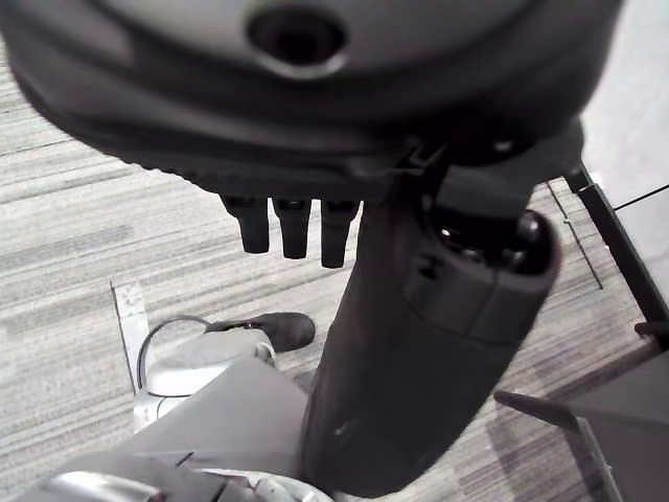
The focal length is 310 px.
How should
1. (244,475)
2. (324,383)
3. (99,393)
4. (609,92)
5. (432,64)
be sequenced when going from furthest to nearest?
(609,92), (99,393), (244,475), (324,383), (432,64)

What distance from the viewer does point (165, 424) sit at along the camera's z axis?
6.58 inches

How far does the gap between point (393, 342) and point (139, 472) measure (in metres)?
0.121

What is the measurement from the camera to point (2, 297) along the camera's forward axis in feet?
1.673

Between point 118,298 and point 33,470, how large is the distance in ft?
0.914

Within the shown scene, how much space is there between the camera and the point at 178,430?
16.1 cm

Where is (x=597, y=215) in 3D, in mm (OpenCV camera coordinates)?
(607, -108, 735)

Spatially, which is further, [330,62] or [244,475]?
[244,475]

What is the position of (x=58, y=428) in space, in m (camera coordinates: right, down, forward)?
(-0.433, 0.258, 0.486)

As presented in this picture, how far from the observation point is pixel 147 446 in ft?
0.490

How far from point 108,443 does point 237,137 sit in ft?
2.071

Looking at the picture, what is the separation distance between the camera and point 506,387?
23.53 inches

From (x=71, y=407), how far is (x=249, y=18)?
2.164ft

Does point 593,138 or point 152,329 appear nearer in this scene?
point 152,329

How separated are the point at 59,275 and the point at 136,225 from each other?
5.72 inches

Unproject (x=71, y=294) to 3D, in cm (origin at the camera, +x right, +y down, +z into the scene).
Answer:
(-44.2, 5.3, 52.6)

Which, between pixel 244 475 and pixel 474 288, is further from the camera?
pixel 244 475

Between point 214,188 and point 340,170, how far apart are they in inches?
1.32

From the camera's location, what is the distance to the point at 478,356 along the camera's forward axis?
64mm

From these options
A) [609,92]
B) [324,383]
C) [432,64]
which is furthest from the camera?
[609,92]

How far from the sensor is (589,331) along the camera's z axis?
0.651m

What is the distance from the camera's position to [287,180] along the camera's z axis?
6.7 cm

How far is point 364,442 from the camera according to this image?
9.7 cm
